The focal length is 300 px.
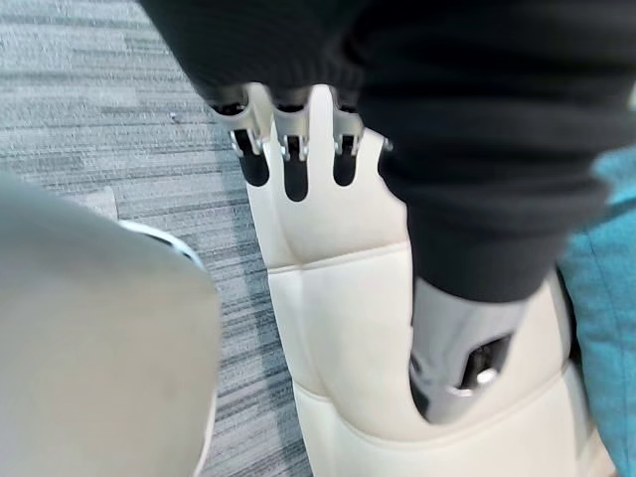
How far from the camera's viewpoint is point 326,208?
313 mm

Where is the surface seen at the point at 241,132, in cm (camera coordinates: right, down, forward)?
(-3.7, -5.0, 13.2)

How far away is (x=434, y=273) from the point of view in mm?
62

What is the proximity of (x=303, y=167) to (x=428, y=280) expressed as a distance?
12.9 cm

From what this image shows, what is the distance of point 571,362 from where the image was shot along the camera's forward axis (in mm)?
359

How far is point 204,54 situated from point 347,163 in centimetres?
10.9

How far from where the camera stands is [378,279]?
0.302m

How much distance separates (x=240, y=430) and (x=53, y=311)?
1.934 feet

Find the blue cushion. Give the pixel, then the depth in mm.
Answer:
(607,298), 315 mm

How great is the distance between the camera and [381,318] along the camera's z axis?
299mm

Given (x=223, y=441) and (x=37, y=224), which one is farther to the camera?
(x=223, y=441)

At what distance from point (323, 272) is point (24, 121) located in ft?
1.859

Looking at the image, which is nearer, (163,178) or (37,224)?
(37,224)

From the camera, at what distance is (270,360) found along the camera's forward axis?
1.978ft

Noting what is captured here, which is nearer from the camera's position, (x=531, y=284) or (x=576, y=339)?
(x=531, y=284)

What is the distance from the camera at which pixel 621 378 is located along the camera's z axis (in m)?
0.319

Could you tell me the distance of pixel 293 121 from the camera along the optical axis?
0.145m

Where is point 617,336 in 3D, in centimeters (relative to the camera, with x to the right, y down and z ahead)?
(31.2, 9.6, 31.6)
